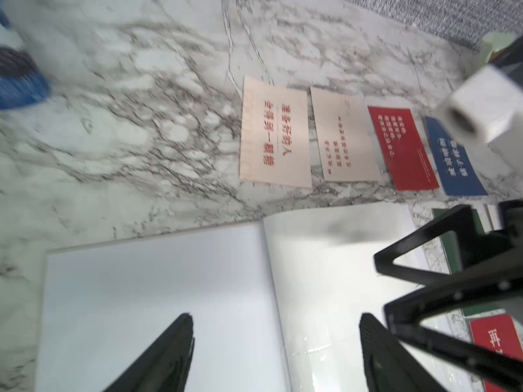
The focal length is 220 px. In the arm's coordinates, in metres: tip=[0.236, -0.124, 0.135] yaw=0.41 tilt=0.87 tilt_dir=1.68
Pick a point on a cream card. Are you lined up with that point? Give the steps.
Cream card: at (275, 123)
Spot straight below the gripper: (230, 303)
Gap right in the image ≈ 0.046 m
Gap up in the image ≈ 0.198 m
Image right, in the arm's axes = (cos(yaw), sin(yaw)) = (cos(0.41), sin(0.41)) = (0.917, 0.399)
Image up, in the arm's axes = (-sin(yaw), cos(yaw)) = (-0.399, 0.917)
Move = gap right * image right + gap up * image up = 0.046 * (0.917, 0.399) + 0.198 * (-0.399, 0.917) = (-0.037, 0.200) m
New position = tip + move = (0.236, -0.124) + (-0.037, 0.200) = (0.199, 0.076) m
Length of the move = sqrt((-0.037)^2 + 0.200^2) = 0.203 m
Lined up (within 0.02 m)? 0.203 >= 0.02, so no
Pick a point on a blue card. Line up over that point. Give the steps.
Blue card: at (460, 181)
Spot straight below the gripper: (230, 303)
Gap right in the image ≈ 0.364 m
Gap up in the image ≈ 0.162 m
Image right, in the arm's axes = (cos(yaw), sin(yaw)) = (cos(0.41), sin(0.41)) = (0.917, 0.399)
Image up, in the arm's axes = (-sin(yaw), cos(yaw)) = (-0.399, 0.917)
Move = gap right * image right + gap up * image up = 0.364 * (0.917, 0.399) + 0.162 * (-0.399, 0.917) = (0.269, 0.294) m
New position = tip + move = (0.236, -0.124) + (0.269, 0.294) = (0.505, 0.170) m
Length of the move = sqrt(0.269^2 + 0.294^2) = 0.398 m
Lined up before moving (within 0.02 m)? 0.398 >= 0.02, so no
